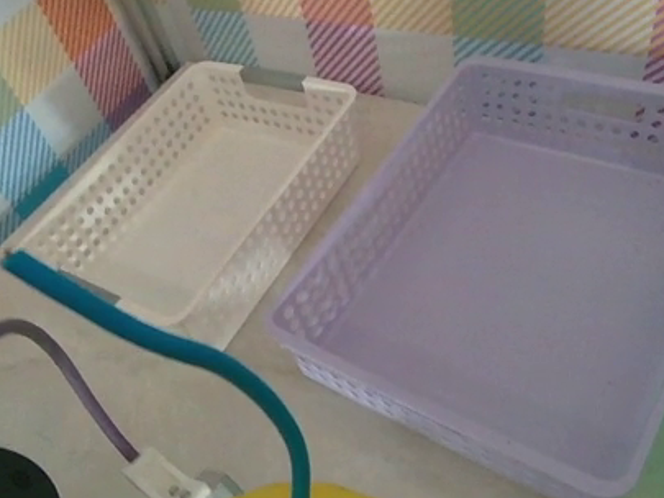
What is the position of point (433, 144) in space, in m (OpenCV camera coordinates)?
(0.091, -0.093, 0.591)

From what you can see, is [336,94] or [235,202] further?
[235,202]

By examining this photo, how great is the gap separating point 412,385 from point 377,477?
7.5 centimetres

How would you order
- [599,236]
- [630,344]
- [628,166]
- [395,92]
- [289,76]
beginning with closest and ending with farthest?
1. [630,344]
2. [599,236]
3. [628,166]
4. [289,76]
5. [395,92]

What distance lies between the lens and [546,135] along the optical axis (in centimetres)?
61.3

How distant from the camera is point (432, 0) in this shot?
0.63 m

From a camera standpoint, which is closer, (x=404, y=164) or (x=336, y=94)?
(x=404, y=164)

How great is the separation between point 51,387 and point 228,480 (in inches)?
12.41

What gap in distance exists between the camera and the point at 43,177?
2.608 feet

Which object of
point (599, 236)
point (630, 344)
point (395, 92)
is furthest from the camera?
point (395, 92)

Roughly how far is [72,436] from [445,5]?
517 millimetres

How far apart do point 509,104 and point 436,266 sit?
0.17m

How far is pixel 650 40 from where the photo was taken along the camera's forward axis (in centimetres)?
55.5

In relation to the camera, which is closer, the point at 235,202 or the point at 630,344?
the point at 630,344

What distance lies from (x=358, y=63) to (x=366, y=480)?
1.532 ft

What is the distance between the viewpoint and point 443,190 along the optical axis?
24.16 inches

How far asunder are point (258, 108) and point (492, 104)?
0.793 ft

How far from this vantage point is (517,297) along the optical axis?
524 mm

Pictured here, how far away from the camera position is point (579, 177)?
0.59m

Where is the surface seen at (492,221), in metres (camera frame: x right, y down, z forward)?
(0.141, -0.023, 0.579)

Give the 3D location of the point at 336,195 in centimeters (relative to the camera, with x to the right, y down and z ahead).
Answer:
(0.4, -5.2, 64.0)

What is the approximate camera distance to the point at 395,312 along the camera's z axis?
0.54 m

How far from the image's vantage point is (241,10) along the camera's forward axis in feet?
2.51
